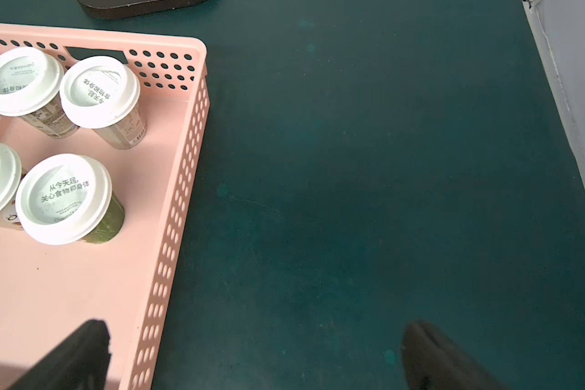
**Question:** offset fingertips→the white-lidded yogurt cup at (100,89), gripper frame, all three axes
Give it in centimeters. Round it.
**Answer:** Your fingertips get to the white-lidded yogurt cup at (100,89) if you move the hand 15 cm to the left, 2 cm up and 24 cm forward.

